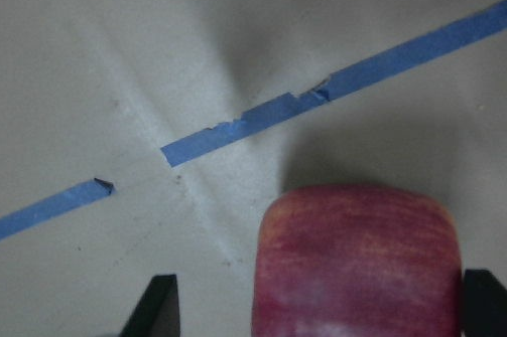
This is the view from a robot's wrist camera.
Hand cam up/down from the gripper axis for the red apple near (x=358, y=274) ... up
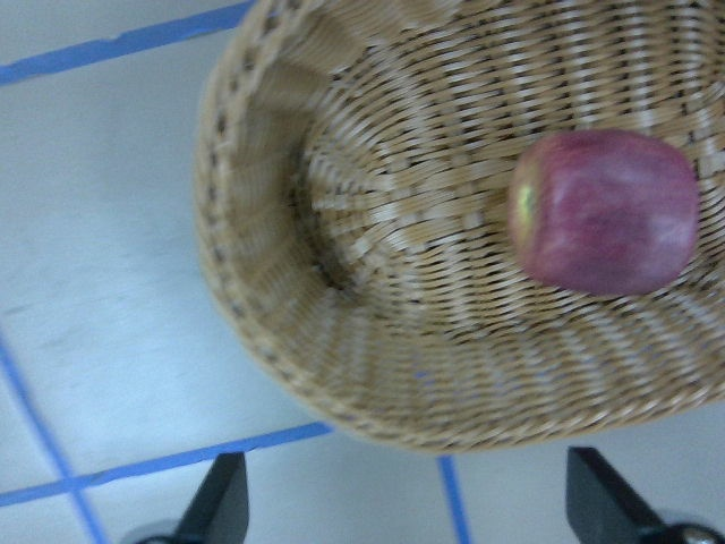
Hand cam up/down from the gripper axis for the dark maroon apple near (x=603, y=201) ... up
